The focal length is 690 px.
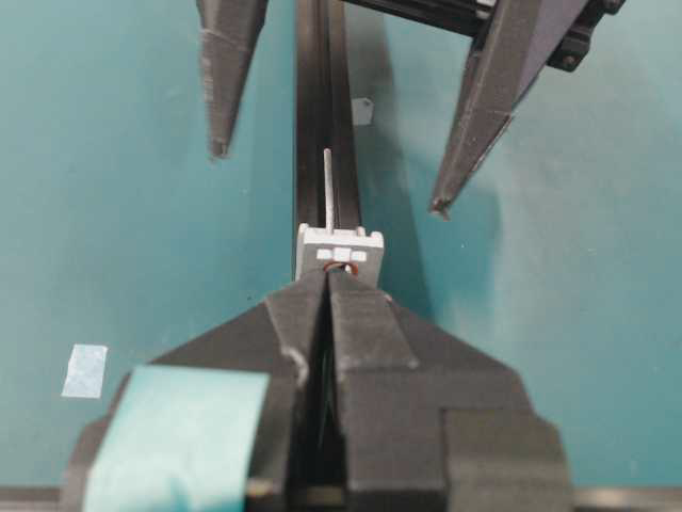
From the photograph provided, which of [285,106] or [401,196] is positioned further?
[285,106]

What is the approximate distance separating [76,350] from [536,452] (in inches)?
6.52

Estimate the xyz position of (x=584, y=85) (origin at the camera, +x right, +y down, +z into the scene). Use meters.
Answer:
(0.121, -0.088, 0.337)

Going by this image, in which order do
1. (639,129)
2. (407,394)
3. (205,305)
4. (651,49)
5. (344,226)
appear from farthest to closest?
(651,49) → (639,129) → (205,305) → (344,226) → (407,394)

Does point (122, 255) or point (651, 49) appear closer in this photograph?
point (122, 255)

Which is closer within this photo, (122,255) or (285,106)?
(122,255)

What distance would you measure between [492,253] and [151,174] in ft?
0.430

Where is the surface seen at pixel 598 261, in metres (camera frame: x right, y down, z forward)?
(0.098, -0.002, 0.260)

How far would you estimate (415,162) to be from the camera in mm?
284

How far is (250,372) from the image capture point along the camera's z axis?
92 millimetres

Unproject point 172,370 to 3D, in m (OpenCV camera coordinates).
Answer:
(-0.022, 0.014, 0.091)

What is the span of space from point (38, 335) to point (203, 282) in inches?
2.08

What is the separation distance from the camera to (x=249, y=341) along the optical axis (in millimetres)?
104

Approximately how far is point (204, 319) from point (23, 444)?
0.063 m

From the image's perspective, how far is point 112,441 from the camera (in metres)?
0.078

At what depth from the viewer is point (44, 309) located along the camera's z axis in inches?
8.54

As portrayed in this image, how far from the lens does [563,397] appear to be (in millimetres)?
219

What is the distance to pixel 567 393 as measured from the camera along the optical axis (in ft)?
0.724

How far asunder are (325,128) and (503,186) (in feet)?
0.287

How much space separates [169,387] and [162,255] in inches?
6.19

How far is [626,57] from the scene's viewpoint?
0.359 metres

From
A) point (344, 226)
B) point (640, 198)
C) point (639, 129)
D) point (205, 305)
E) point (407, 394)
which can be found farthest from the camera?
point (639, 129)

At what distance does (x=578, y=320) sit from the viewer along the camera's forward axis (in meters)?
0.240
